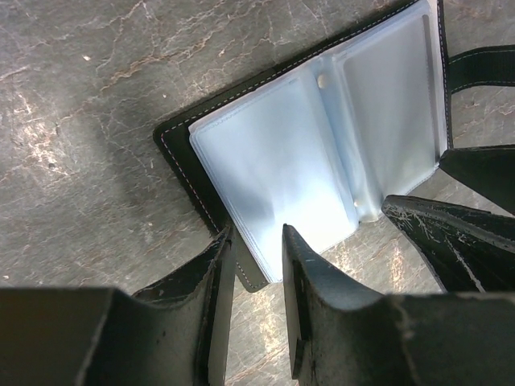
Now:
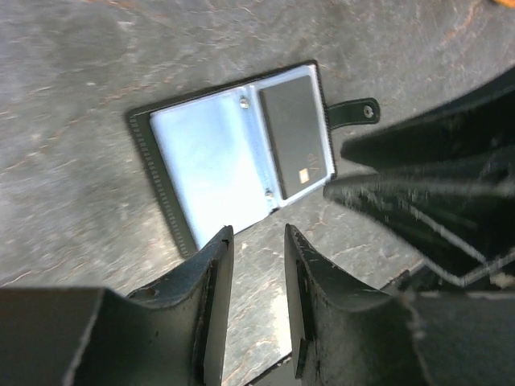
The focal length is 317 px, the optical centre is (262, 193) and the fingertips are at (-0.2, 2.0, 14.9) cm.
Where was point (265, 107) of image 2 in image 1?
[354, 82]
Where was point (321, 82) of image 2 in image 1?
[443, 23]
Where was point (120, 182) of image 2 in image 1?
[140, 195]
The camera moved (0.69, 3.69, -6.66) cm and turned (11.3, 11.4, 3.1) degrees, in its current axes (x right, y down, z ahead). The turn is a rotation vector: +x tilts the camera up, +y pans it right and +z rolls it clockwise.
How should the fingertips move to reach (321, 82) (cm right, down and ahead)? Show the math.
In image 1: (443, 23)
Lens distortion: small
Corrected for the turn = (443, 23) rotated by (-11.3, -11.4, -3.1) degrees = (351, 100)
Disparity in x = 351 - 321 = 30 px
Pixels from centre = 351 - 262 = 89 px
Depth = (focal length * move right - pixels from centre * move ahead) / disparity = (317 * 0.69 - 89 * (-6.66)) / 30 = (218.73 - (-592.74)) / 30 = 811.47 / 30 = 27.0 cm
Right of the camera = (x - centre x) * depth / focal length = (321 - 262) * 27.0 / 317 = 5.0 cm
Down from the camera = (y - centre y) * depth / focal length = (82 - 193) * 27.0 / 317 = -9.5 cm
From the fingertips = (right, down, depth) - fingertips = (5.0, -9.5, 27.0) - (-0.2, 2.0, 14.9) = (5.2, -11.5, 12.1) cm
Would closing now pinch that exact spot? no
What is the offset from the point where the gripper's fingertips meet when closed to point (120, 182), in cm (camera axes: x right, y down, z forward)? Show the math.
In image 1: (140, 195)
Lens distortion: small
Corrected for the turn = (140, 195) rotated by (-11.3, -11.4, -3.1) degrees = (58, 272)
Disparity in y = 272 - 182 = 90 px
Pixels from centre = 272 - 193 = 79 px
Depth = (focal length * move down - pixels from centre * move ahead) / disparity = (317 * 3.69 - 79 * (-6.66)) / 90 = (1169.73 - (-526.14)) / 90 = 1695.87 / 90 = 18.8 cm
Right of the camera = (x - centre x) * depth / focal length = (120 - 262) * 18.8 / 317 = -8.4 cm
Down from the camera = (y - centre y) * depth / focal length = (182 - 193) * 18.8 / 317 = -0.7 cm
From the fingertips = (right, down, depth) - fingertips = (-8.4, -0.7, 18.8) - (-0.2, 2.0, 14.9) = (-8.2, -2.7, 3.9) cm
Would closing now pinch that exact spot? no
